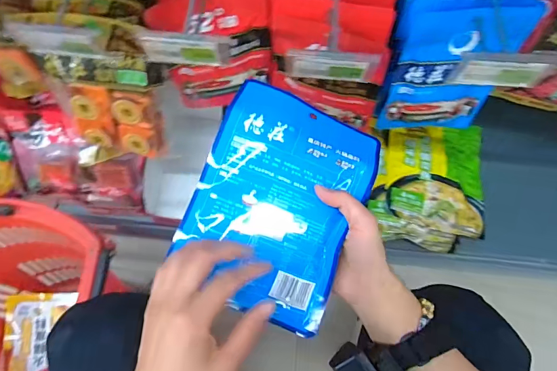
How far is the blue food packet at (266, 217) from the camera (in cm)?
37.2
